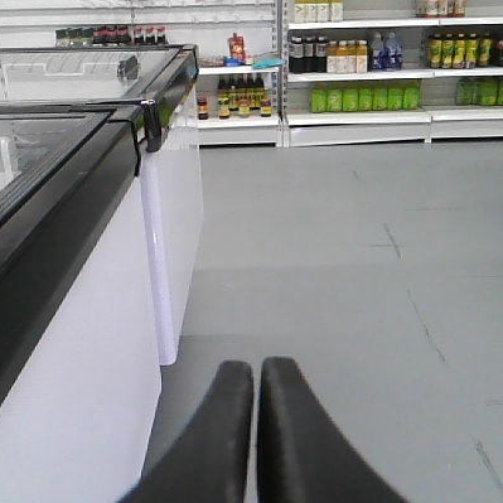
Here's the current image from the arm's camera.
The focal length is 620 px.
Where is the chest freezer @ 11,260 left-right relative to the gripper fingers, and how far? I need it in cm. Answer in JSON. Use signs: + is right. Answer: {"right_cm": -17.1}
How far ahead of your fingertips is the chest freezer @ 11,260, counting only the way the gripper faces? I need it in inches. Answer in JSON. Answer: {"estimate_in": 12.2}
